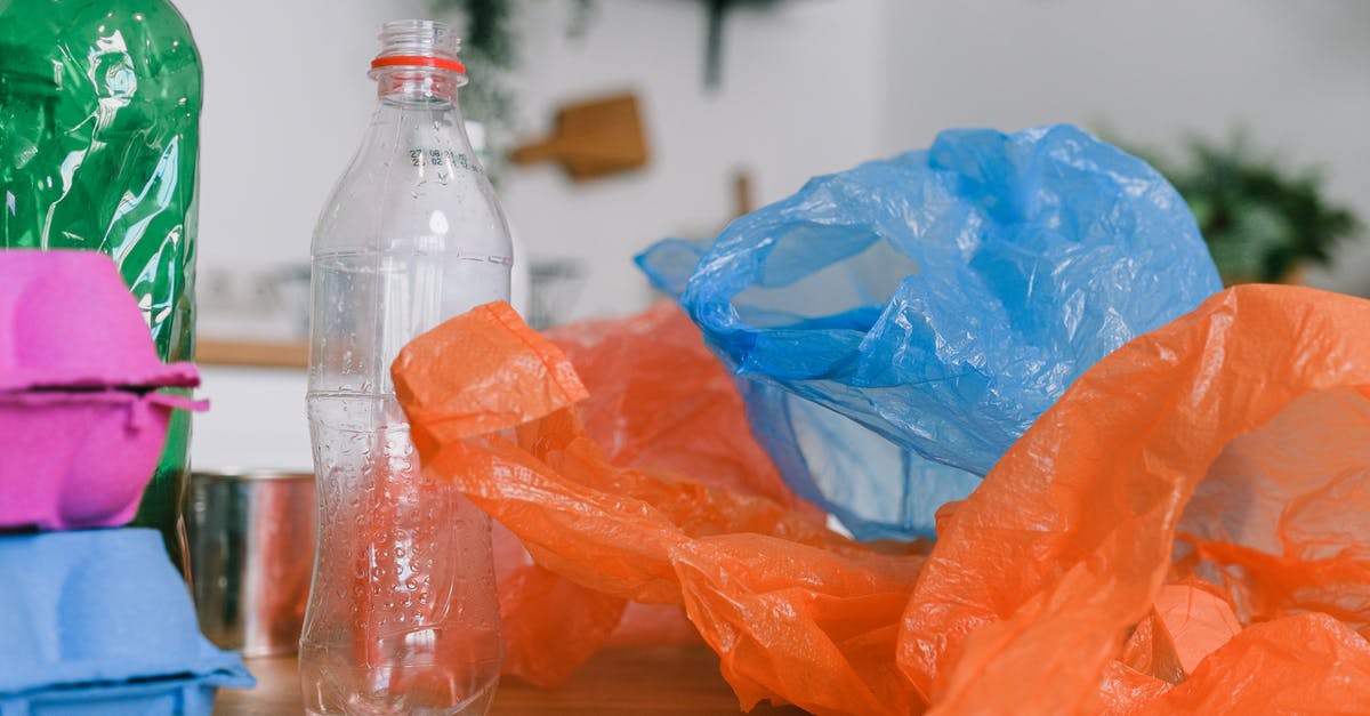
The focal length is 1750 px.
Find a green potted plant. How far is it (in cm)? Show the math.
Pixel: (1256, 210)
Opposite edges: (1142, 152), (1330, 254)
Size in pixels = sqrt((1330 - 1142)^2 + (254 - 152)^2) = 214 px
Physical size: about 22.1 cm
Depth = focal length * physical size / size in pixels = 1750 * 22.1 / 214 = 180.7 cm
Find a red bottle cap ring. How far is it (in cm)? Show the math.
Pixel: (418, 62)
Opposite edges: (371, 61), (465, 65)
Size in pixels = sqrt((465 - 371)^2 + (65 - 61)^2) = 94 px
Physical size: about 3.2 cm
Depth = focal length * physical size / size in pixels = 1750 * 3.2 / 94 = 59.6 cm
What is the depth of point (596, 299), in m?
2.527
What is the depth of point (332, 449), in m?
0.626
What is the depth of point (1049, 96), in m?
2.555
